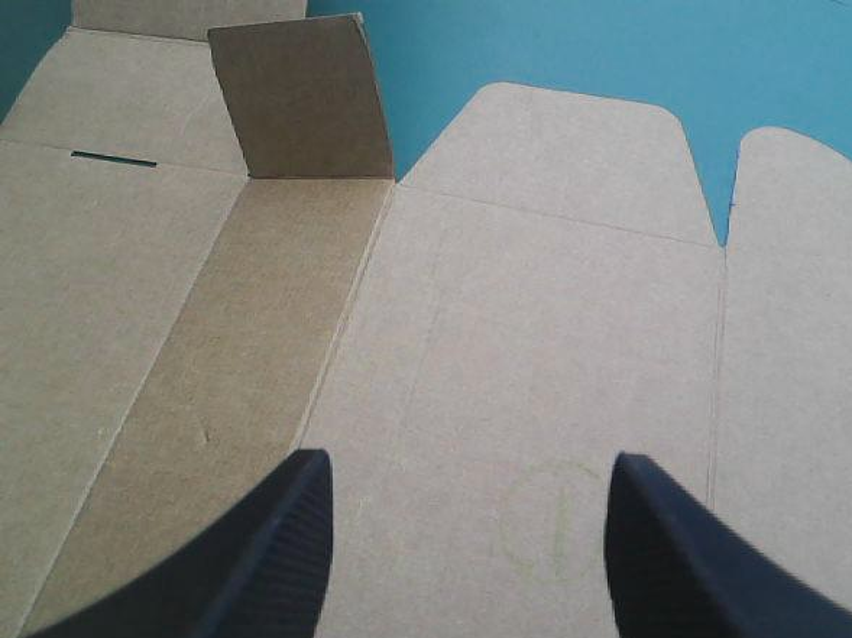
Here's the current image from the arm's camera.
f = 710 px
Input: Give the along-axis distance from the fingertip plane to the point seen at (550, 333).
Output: Approx. 233 millimeters
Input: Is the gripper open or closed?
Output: Open
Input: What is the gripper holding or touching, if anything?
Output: It isn't holding anything.
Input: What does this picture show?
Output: An unfolded brown cardboard box with creases and flaps lies on a blue surface, with two dark gripper fingers in the foreground.
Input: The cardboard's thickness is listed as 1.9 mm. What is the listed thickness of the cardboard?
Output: 1.9 mm
